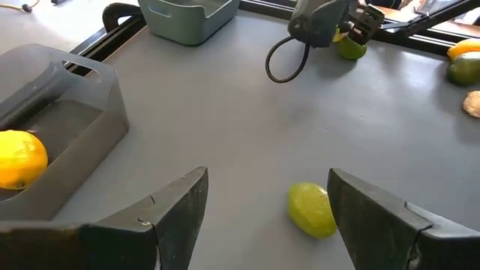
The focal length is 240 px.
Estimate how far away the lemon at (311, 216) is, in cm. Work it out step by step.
Physical size ≈ 5.4 cm
Endpoints: (302, 183), (317, 238)
Size in pixels = sqrt((317 - 302)^2 + (238 - 183)^2) = 57 px
Depth = focal length * physical size / size in pixels = 240 * 5.4 / 57 = 22.7 cm
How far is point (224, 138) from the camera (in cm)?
32.6
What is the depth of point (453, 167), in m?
0.319
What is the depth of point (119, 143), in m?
0.311
